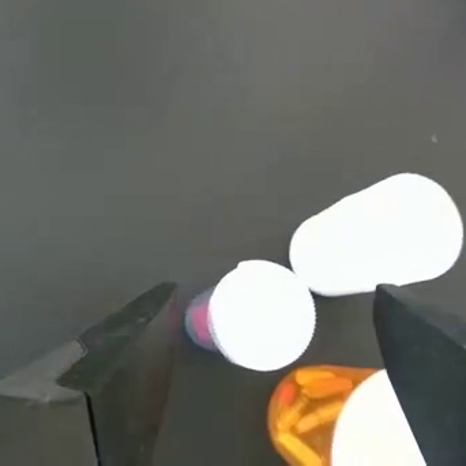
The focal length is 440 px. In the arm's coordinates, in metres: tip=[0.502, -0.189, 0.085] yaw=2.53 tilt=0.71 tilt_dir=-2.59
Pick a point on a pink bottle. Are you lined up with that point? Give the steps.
Pink bottle: pixel (259, 314)
Where the gripper would land if lowered vertically: (276, 302)
Gap right in the image ≈ -0.004 m
Gap up in the image ≈ -0.003 m
Image right, in the arm's axes = (cos(yaw), sin(yaw)) = (cos(2.53), sin(2.53)) = (-0.819, 0.574)
Image up, in the arm's axes = (-sin(yaw), cos(yaw)) = (-0.574, -0.819)
Move = gap right × image right + gap up × image up = -0.004 × (-0.819, 0.574) + (-0.003) × (-0.574, -0.819) = (0.005, 0.000) m
Target = tip + move = (0.502, -0.189) + (0.005, 0.000) = (0.507, -0.189) m
Distance to move = √(0.005² + 0.000²) = 0.005 m
Lined up (within 0.02 m)? 0.005 < 0.02, so yes
